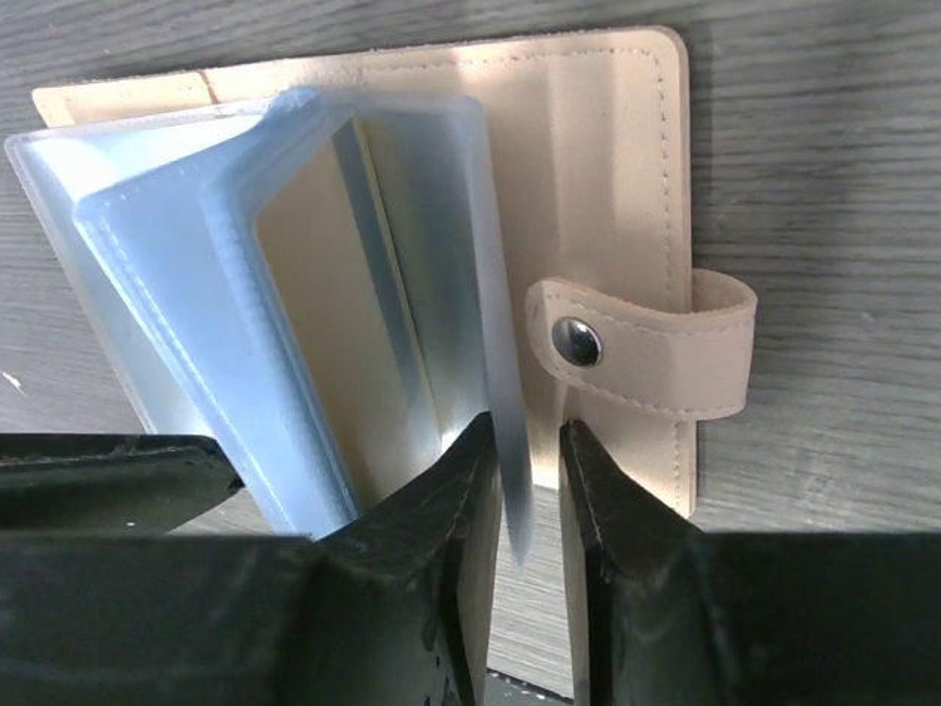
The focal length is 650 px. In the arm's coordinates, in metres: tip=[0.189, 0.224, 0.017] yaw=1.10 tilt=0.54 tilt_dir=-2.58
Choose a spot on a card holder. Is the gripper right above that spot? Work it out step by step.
Card holder: at (579, 93)
Going straight down, the gripper lands at: (529, 432)
Error right in the picture ~ 0.010 m
Error up in the picture ~ 0.076 m
Picture right, in the arm's axes = (cos(yaw), sin(yaw)) = (cos(1.10), sin(1.10)) = (0.454, 0.891)
Picture up, in the arm's axes = (-sin(yaw), cos(yaw)) = (-0.891, 0.454)
Move = error right * picture right + error up * picture up = 0.010 * (0.454, 0.891) + 0.076 * (-0.891, 0.454) = (-0.063, 0.043) m
Target = tip + move = (0.189, 0.224) + (-0.063, 0.043) = (0.126, 0.267) m
Distance to move = sqrt((-0.063)**2 + 0.043**2) = 0.076 m
Lined up (within 0.02 m)? 0.076 >= 0.02, so no
